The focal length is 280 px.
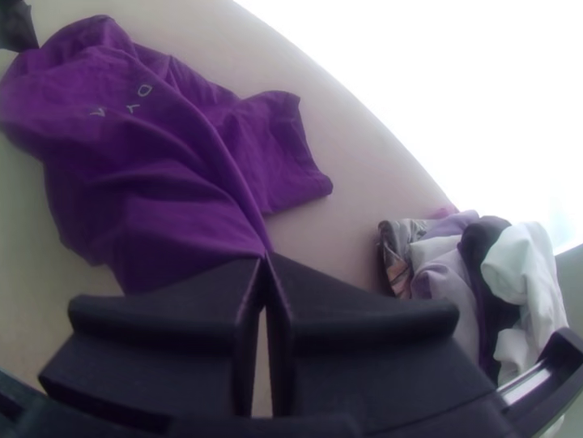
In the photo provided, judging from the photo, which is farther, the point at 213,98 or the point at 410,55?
the point at 410,55

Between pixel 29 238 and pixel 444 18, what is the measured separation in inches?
29.96

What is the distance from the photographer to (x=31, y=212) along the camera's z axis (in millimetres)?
197

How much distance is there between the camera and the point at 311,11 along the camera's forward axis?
0.49 meters

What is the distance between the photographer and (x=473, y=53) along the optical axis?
412 mm

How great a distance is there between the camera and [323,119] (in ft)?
1.31

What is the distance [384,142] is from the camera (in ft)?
1.45

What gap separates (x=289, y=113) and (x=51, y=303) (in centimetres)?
36.0

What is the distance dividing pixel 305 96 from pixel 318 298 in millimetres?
404

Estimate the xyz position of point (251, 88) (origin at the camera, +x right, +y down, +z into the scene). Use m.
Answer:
(-0.056, -0.187, 0.366)

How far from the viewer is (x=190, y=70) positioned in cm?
30.2

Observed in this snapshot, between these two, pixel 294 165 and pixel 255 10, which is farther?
pixel 255 10

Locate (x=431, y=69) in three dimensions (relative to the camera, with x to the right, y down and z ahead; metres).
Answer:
(0.321, -0.315, 0.493)

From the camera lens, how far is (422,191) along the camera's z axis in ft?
1.45

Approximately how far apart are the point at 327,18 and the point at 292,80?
0.26 metres

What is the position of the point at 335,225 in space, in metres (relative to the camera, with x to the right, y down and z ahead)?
(0.055, 0.008, 0.346)

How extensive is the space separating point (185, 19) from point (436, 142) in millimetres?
558

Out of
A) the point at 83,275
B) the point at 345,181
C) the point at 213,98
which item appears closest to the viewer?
the point at 83,275

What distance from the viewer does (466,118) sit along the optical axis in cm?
51.7

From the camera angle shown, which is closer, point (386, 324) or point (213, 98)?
point (386, 324)

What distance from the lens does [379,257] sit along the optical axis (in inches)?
13.87

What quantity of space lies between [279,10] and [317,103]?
276 millimetres

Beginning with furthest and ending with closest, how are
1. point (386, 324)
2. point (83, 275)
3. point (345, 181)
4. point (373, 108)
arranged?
1. point (373, 108)
2. point (345, 181)
3. point (83, 275)
4. point (386, 324)
